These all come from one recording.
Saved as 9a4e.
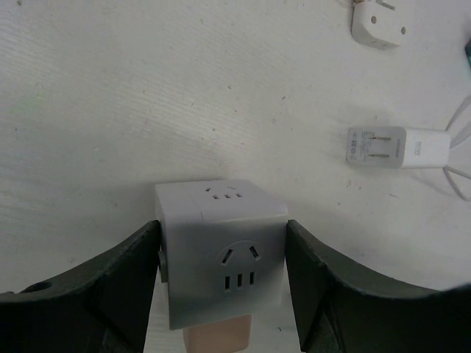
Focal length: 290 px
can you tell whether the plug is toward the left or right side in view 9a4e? right
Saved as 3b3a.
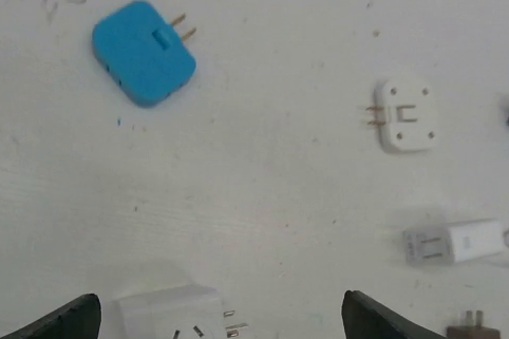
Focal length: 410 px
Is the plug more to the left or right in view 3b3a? left
